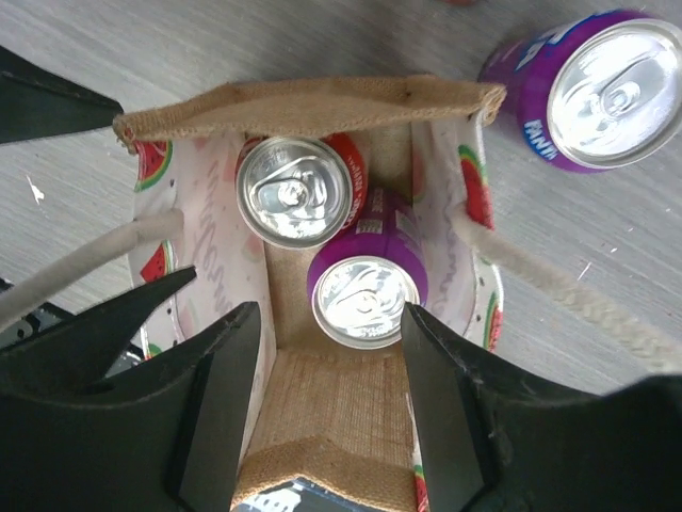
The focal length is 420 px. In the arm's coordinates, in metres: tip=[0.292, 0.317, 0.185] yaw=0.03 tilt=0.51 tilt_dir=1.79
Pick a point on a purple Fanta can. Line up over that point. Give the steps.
Purple Fanta can: pixel (593, 101)
Where the gripper would land: (344, 252)
Error right in the picture ≈ 0.099 m
Error up in the picture ≈ 0.070 m
Picture right, in the arm's axes = (cos(yaw), sin(yaw)) = (cos(0.03), sin(0.03)) = (1.000, 0.030)
Picture up, in the arm's axes = (-sin(yaw), cos(yaw)) = (-0.030, 1.000)
Move = error right × picture right + error up × picture up = 0.099 × (1.000, 0.030) + 0.070 × (-0.030, 1.000) = (0.097, 0.073) m
Target = tip + move = (0.292, 0.317) + (0.097, 0.073) = (0.389, 0.390) m
Distance to move = √(0.097² + 0.073²) = 0.121 m
Already lined up (within 0.02 m)? 0.121 ≥ 0.02, so no
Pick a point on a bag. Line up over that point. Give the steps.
Bag: pixel (333, 427)
Where the gripper would land: (344, 252)
Error right in the picture ≈ -0.006 m
Error up in the picture ≈ -0.116 m
Picture right, in the arm's axes = (cos(yaw), sin(yaw)) = (cos(0.03), sin(0.03)) = (1.000, 0.030)
Picture up, in the arm's axes = (-sin(yaw), cos(yaw)) = (-0.030, 1.000)
Move = error right × picture right + error up × picture up = -0.006 × (1.000, 0.030) + (-0.116) × (-0.030, 1.000) = (-0.003, -0.116) m
Target = tip + move = (0.292, 0.317) + (-0.003, -0.116) = (0.289, 0.201) m
Distance to move = √((-0.003)² + (-0.116)²) = 0.116 m
Already lined up (within 0.02 m)? 0.116 ≥ 0.02, so no
